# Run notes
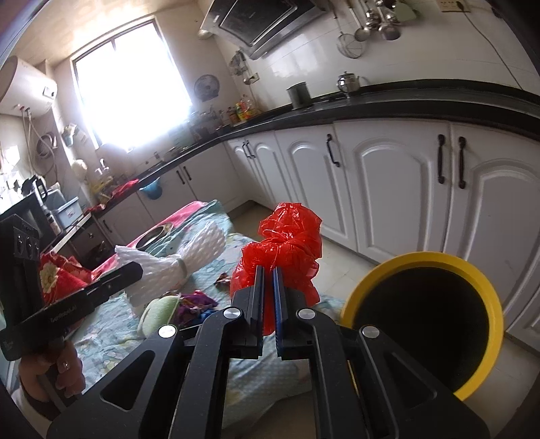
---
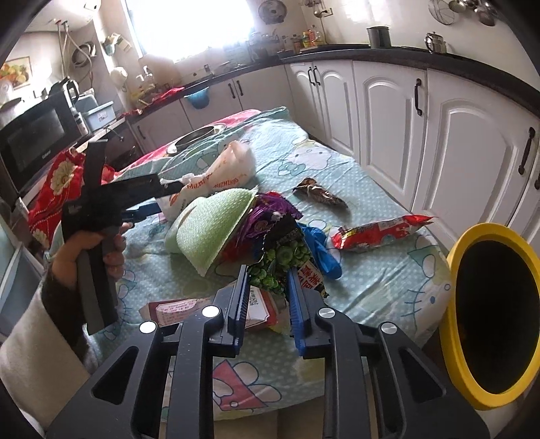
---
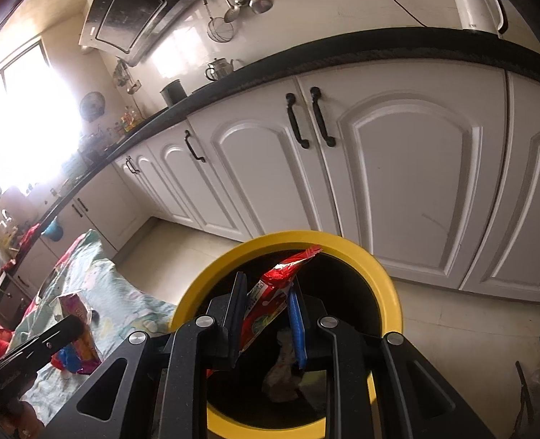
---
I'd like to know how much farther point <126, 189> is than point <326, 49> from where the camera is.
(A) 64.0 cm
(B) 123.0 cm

(B)

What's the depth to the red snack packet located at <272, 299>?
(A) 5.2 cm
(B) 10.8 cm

(B)

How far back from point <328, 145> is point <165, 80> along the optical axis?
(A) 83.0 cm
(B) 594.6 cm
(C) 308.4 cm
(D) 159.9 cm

(A)

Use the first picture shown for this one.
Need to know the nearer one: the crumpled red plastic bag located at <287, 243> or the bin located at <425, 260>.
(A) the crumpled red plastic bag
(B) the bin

(A)

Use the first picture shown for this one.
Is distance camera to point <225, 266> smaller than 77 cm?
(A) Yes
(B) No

(A)

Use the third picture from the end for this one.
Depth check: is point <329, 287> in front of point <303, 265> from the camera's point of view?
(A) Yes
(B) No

(B)

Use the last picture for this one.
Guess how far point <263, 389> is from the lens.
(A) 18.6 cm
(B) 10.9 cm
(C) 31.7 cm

(C)

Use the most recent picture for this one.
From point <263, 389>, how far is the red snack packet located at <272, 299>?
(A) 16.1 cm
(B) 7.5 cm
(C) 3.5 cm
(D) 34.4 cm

(D)

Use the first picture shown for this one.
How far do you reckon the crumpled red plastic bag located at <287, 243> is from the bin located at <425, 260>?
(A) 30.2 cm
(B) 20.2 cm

(A)

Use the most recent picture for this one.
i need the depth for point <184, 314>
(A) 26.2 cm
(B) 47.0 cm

(A)

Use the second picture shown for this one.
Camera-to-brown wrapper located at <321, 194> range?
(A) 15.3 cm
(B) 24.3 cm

(B)

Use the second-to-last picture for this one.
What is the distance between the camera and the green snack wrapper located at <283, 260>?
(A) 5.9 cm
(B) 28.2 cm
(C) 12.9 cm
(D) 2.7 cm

(C)

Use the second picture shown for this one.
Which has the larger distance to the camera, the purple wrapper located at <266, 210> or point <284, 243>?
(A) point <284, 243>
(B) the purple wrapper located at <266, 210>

(B)

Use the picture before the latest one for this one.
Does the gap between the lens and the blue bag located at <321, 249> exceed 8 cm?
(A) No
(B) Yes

(B)

